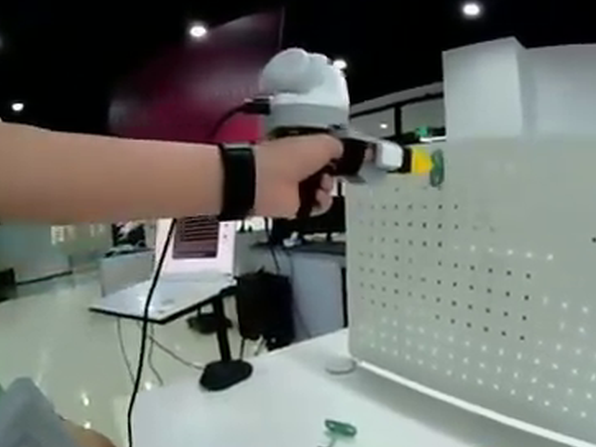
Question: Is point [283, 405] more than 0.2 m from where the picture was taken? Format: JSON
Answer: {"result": true}

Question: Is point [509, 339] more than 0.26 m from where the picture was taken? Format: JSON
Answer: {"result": true}

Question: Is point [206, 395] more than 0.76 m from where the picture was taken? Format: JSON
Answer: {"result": false}

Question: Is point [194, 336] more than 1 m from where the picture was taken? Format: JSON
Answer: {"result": true}

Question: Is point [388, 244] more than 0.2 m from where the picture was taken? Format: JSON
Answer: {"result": true}

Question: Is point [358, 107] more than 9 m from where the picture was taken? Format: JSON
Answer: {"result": false}

